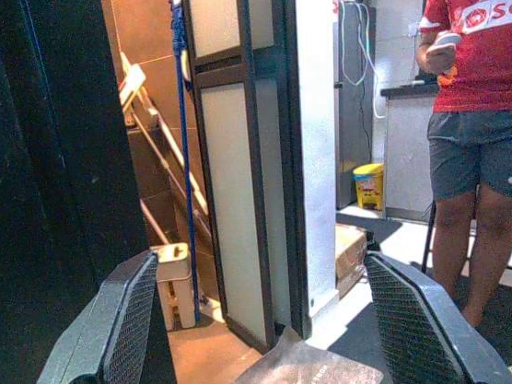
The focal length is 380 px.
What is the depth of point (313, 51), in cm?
113.4
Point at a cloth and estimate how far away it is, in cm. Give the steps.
Position in the image: (474, 145)
Opposite edges: (472, 113), (474, 190)
Size in the image = sqrt((474 - 472)^2 + (190 - 113)^2) = 77 px
True size ≈ 24.8 cm
Depth = focal length * true size / size in the image = 380 * 24.8 / 77 = 122.4 cm
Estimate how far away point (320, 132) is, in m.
1.215
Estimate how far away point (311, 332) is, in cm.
134.0
